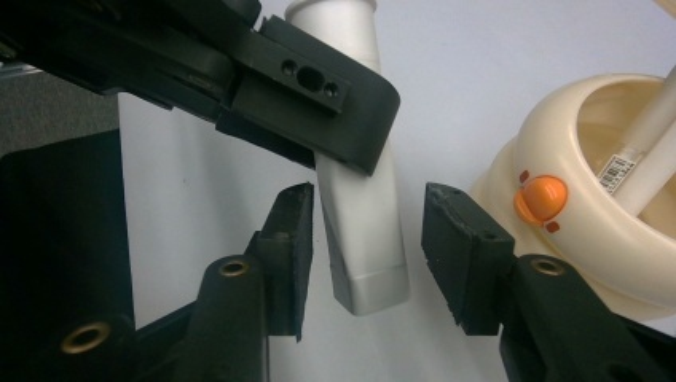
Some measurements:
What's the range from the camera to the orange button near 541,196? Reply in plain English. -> The camera is 12.8 cm from the orange button near 541,196.
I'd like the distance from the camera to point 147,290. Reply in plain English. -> Roughly 19.6 cm from the viewpoint.
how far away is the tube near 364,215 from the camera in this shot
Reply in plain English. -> The depth is 10.7 cm.
